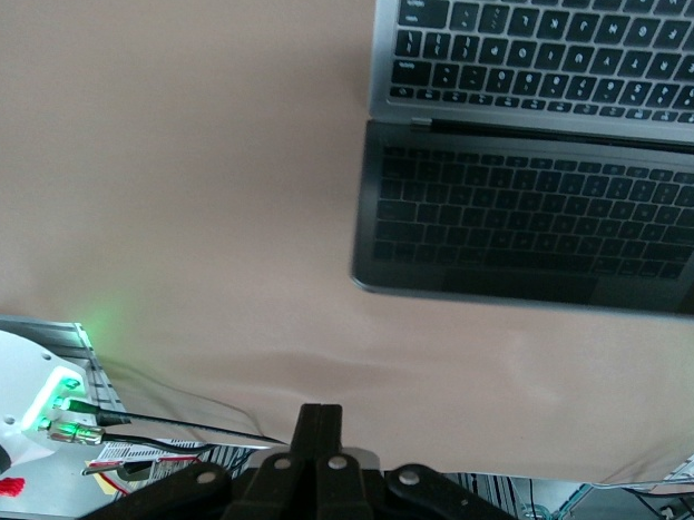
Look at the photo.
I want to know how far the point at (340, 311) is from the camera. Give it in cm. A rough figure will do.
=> Roughly 46 centimeters.
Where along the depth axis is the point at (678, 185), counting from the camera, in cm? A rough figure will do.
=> The point at (678, 185) sits about 32 centimeters away.
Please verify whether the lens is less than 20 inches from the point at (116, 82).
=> Yes.
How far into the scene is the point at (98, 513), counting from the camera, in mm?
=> It's 95 millimeters away.
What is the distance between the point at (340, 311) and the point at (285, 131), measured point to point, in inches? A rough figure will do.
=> roughly 8 inches
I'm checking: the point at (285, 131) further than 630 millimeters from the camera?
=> No.
